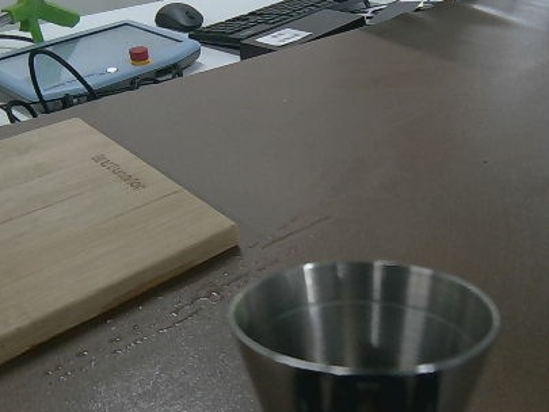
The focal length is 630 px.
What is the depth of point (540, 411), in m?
0.306
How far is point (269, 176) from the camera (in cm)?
50.9
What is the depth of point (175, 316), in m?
0.365
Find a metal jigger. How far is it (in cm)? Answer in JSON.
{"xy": [363, 353], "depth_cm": 13.3}
